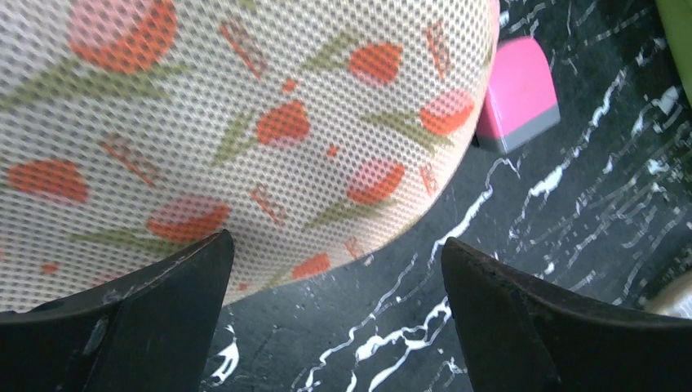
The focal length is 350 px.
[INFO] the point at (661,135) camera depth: 253mm
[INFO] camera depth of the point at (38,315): 64mm
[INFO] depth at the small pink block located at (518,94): 183mm
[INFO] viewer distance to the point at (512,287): 89mm
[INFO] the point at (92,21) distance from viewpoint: 93mm
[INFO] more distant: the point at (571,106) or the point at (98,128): the point at (571,106)
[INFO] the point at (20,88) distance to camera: 95mm
